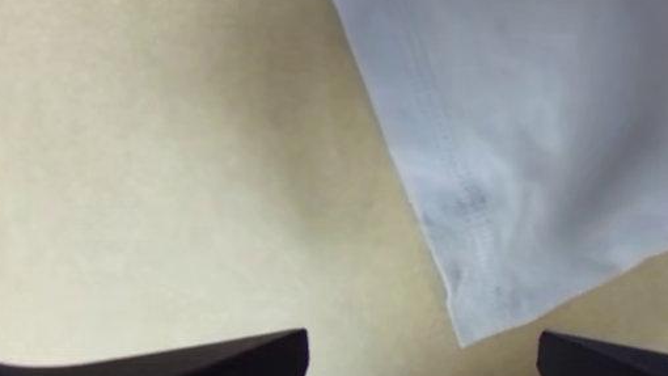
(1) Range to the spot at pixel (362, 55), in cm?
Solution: 12.0 cm
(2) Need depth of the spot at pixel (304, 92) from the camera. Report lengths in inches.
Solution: 4.9 in
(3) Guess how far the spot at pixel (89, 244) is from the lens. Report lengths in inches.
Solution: 5.6 in
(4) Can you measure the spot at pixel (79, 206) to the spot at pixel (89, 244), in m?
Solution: 0.014 m
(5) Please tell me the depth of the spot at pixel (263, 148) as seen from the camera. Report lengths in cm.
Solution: 13.0 cm
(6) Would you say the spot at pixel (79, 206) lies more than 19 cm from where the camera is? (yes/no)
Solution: No
